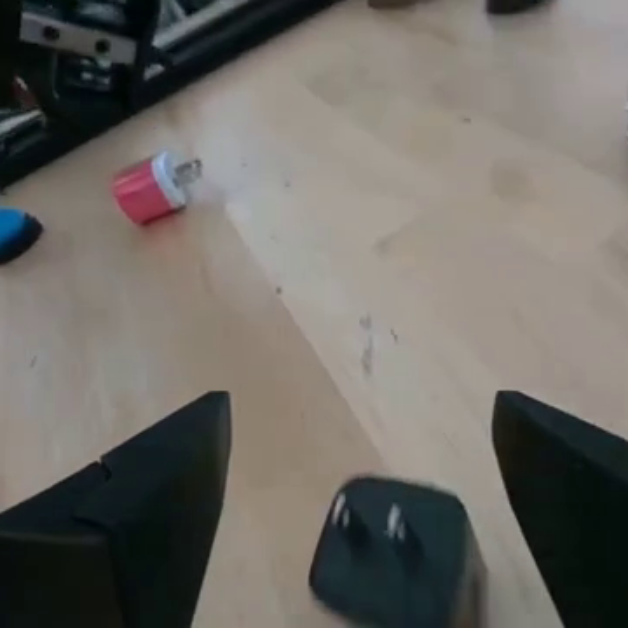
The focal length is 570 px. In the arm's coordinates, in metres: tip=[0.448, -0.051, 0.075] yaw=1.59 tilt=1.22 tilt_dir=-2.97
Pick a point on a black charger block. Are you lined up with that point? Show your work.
Black charger block: at (398, 569)
Going straight down, the gripper lands at: (407, 500)
Gap right in the picture ~ -0.004 m
Gap up in the picture ~ -0.015 m
Picture right, in the arm's axes = (cos(yaw), sin(yaw)) = (cos(1.59), sin(1.59)) = (-0.019, 1.000)
Picture up, in the arm's axes = (-sin(yaw), cos(yaw)) = (-1.000, -0.019)
Move = gap right * picture right + gap up * picture up = -0.004 * (-0.019, 1.000) + (-0.015) * (-1.000, -0.019) = (0.015, -0.004) m
New position = tip + move = (0.448, -0.051) + (0.015, -0.004) = (0.463, -0.055) m
Length of the move = sqrt(0.015**2 + (-0.004)**2) = 0.016 m
Lined up (within 0.02 m)? 0.016 < 0.02, so yes
